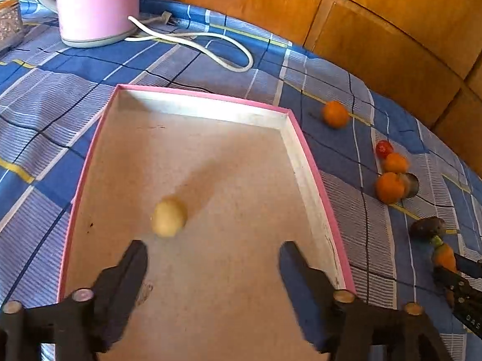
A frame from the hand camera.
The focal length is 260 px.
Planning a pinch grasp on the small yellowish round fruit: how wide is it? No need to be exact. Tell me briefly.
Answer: About 23 millimeters across.
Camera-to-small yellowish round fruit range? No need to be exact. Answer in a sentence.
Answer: The depth is 165 millimeters.
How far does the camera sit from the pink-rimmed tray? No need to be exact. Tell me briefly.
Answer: Around 228 millimeters.
